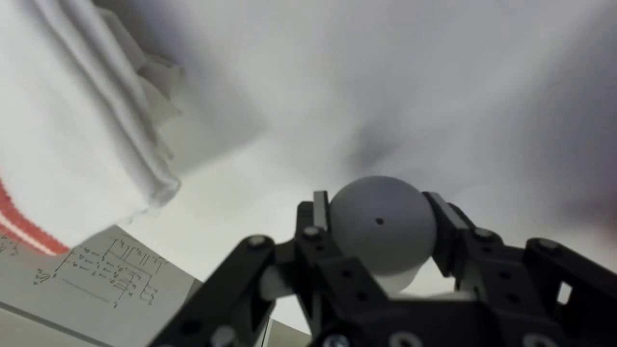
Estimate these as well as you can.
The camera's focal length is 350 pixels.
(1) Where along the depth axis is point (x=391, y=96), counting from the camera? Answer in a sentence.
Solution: The estimated depth of point (x=391, y=96) from the camera is 16.1 centimetres.
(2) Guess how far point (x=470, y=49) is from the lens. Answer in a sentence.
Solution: From the viewpoint of this photo, point (x=470, y=49) is 13.9 centimetres away.
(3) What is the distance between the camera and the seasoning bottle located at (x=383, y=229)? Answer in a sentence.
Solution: From the viewpoint of this photo, the seasoning bottle located at (x=383, y=229) is 15.4 centimetres away.
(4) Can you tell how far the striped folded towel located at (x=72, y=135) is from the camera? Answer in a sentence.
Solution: The range from the camera to the striped folded towel located at (x=72, y=135) is 13.5 centimetres.
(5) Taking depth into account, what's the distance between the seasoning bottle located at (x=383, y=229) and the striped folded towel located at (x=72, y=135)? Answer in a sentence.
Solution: distance from the seasoning bottle located at (x=383, y=229) to the striped folded towel located at (x=72, y=135) is roughly 13.0 centimetres
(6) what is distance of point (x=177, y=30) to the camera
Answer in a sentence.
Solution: The estimated depth of point (x=177, y=30) from the camera is 15.3 centimetres.
